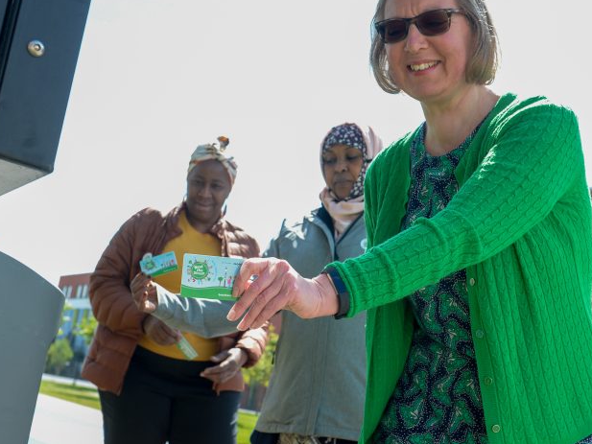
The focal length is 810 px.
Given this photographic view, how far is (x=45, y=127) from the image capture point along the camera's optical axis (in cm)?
123

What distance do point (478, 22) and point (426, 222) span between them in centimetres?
72

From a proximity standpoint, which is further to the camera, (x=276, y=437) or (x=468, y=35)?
(x=276, y=437)

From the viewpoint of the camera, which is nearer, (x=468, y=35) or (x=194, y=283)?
(x=194, y=283)

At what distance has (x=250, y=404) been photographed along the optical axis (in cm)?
5519

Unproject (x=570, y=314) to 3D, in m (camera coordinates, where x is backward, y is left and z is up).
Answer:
(-1.70, -0.58, -0.19)

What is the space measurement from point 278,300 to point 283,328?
231 centimetres

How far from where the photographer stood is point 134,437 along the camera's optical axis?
12.3ft

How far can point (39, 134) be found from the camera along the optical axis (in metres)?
1.23

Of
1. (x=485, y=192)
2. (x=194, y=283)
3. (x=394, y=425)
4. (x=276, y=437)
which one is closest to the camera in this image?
(x=194, y=283)

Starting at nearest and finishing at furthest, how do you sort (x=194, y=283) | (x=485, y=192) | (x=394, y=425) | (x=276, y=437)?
(x=194, y=283) < (x=485, y=192) < (x=394, y=425) < (x=276, y=437)

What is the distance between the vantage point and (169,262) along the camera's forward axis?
345 centimetres

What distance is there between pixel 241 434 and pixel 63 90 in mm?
22898

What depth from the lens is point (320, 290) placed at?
1.32 m

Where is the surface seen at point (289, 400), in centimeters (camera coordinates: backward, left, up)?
(-331, 3, -73)

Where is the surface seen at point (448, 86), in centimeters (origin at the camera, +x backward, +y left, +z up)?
(-193, -36, 32)

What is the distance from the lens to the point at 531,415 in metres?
1.61

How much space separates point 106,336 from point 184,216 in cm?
78

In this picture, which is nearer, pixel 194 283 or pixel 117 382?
pixel 194 283

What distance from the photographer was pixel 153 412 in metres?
3.79

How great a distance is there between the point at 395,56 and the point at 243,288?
0.91 m

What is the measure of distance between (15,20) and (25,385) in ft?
1.80

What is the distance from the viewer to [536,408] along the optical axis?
64.1 inches
